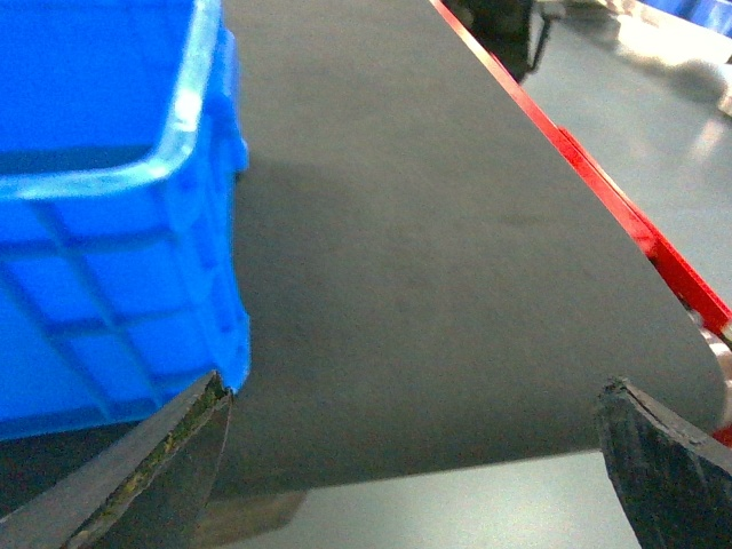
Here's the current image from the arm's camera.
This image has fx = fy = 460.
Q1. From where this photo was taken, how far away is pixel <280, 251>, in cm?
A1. ~38.7 cm

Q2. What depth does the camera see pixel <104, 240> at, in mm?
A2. ~173 mm

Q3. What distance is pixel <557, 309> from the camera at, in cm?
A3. ~35.9 cm

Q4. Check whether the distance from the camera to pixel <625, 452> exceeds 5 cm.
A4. Yes

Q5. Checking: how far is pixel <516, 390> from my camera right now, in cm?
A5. ~31.2 cm

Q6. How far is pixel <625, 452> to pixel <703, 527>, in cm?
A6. ~2.0 cm

